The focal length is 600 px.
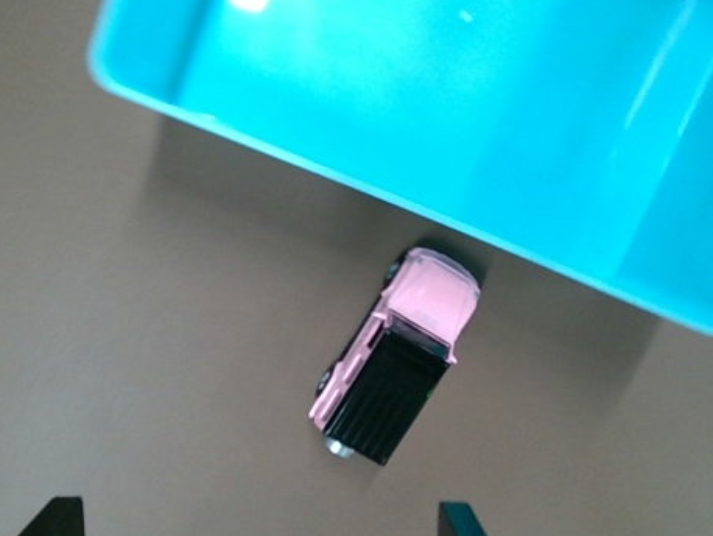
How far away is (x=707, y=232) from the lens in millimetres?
343

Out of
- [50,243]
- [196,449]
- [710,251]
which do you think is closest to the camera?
[710,251]

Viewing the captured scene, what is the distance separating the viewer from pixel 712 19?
394mm

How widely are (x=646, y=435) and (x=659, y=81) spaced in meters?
0.23

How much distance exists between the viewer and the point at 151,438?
1.254 ft

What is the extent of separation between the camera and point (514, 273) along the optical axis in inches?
15.74

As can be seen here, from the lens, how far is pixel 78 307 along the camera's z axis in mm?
368

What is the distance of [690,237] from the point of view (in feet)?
1.16

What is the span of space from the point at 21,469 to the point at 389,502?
24.8 centimetres

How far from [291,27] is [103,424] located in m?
0.28

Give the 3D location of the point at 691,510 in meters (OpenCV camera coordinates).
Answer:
(0.234, 0.170, 0.432)

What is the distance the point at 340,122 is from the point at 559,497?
293mm

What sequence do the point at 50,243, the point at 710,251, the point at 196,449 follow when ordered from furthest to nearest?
the point at 196,449
the point at 50,243
the point at 710,251

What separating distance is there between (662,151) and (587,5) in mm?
102

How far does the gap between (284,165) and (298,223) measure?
0.120 ft

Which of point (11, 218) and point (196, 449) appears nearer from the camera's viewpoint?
point (11, 218)

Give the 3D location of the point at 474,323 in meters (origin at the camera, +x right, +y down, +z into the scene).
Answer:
(0.076, 0.036, 0.401)

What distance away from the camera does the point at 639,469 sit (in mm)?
424

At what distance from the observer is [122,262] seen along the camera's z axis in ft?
1.21

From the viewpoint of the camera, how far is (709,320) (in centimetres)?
31.7

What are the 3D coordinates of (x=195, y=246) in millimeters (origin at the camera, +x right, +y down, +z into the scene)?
(-102, -13, 373)

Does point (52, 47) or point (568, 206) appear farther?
point (568, 206)

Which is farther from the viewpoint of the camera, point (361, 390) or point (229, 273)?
point (229, 273)
